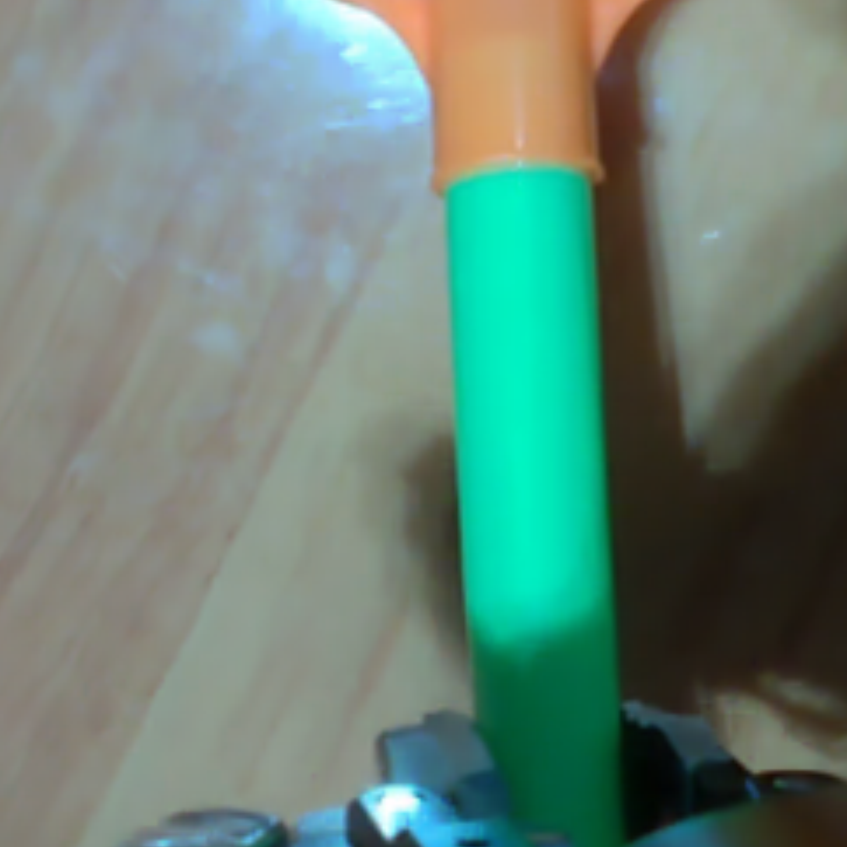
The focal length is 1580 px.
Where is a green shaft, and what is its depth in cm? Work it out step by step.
Location: (526, 257)
Edges: (463, 520), (606, 513)
Size in the image = sqrt((606 - 463)^2 + (520 - 513)^2) = 143 px
Physical size: about 1.6 cm
Depth = focal length * physical size / size in the image = 1580 * 1.6 / 143 = 17.7 cm
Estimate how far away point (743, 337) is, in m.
0.263
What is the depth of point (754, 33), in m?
0.251
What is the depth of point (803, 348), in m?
0.261
